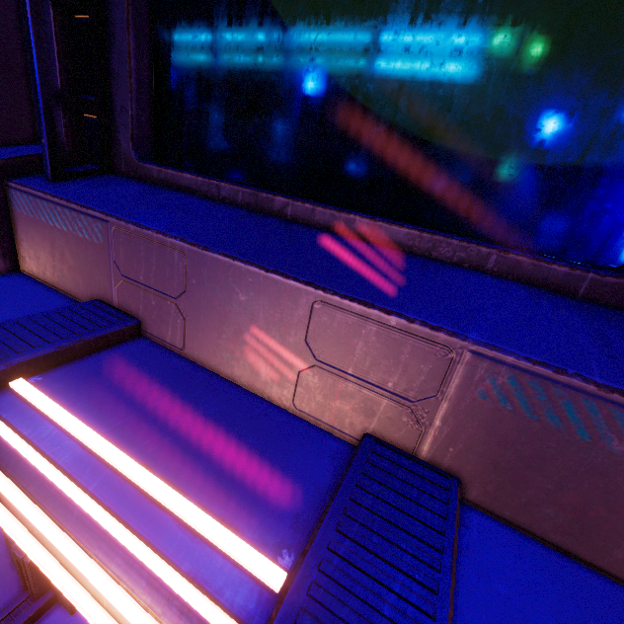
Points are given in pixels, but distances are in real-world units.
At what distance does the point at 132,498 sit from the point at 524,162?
2076 mm

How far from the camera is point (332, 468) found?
1.29 meters

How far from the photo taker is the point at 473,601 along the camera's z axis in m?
0.95

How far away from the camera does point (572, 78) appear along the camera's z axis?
1.30 meters

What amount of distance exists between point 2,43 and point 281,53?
2068mm

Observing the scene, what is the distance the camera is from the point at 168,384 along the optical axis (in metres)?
1.57

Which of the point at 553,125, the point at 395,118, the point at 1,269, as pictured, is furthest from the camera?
the point at 1,269

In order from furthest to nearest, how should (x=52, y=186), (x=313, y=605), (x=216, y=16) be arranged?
(x=52, y=186), (x=216, y=16), (x=313, y=605)

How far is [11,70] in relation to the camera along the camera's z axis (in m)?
2.29

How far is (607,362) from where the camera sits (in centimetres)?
103

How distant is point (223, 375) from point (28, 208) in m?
1.81

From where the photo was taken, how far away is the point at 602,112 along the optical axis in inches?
50.5

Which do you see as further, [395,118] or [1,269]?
[1,269]

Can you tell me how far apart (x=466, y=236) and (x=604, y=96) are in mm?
708

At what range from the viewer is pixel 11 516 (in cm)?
117

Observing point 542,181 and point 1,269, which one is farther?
point 1,269

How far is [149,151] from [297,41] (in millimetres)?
1342

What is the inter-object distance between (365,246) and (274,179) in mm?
825

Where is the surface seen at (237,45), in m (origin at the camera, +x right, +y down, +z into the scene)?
(-0.45, -1.59, 1.90)

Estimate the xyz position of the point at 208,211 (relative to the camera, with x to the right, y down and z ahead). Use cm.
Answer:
(-61, -60, 189)

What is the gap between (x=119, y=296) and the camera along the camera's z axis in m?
1.93

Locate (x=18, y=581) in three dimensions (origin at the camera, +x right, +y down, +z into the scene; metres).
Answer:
(-4.04, 3.70, 4.35)

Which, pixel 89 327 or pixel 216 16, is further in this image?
pixel 216 16
